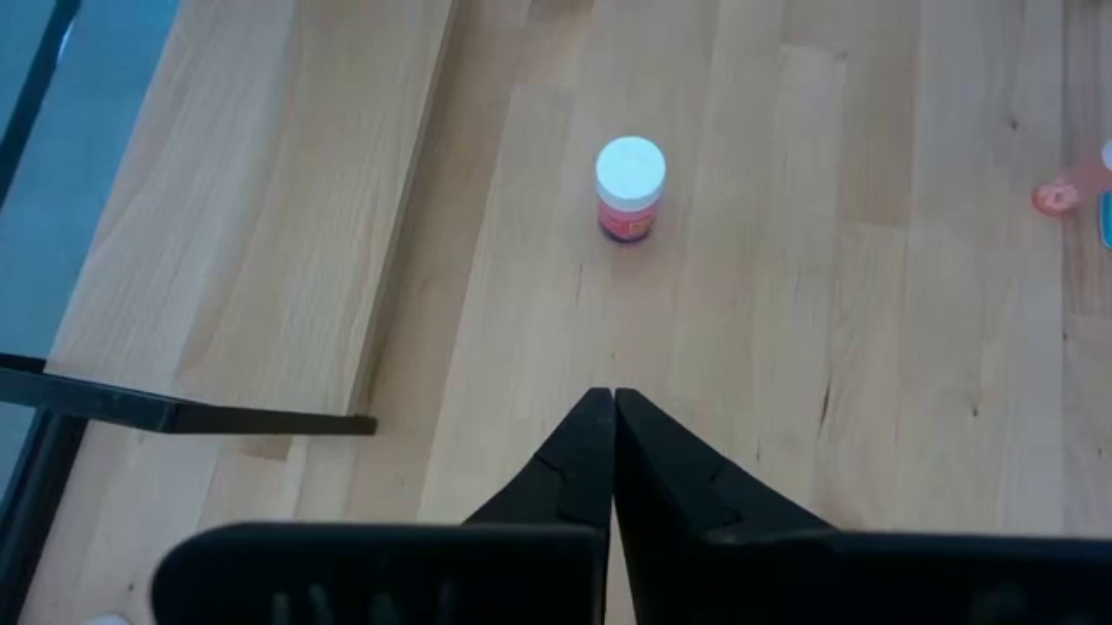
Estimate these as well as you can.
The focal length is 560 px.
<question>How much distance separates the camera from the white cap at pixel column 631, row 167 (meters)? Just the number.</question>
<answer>0.316</answer>
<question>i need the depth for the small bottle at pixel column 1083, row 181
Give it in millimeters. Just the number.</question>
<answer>340</answer>
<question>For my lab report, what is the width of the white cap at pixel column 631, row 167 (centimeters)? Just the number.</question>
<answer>3.8</answer>
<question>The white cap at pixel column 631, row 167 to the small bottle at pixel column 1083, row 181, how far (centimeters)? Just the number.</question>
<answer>28.0</answer>
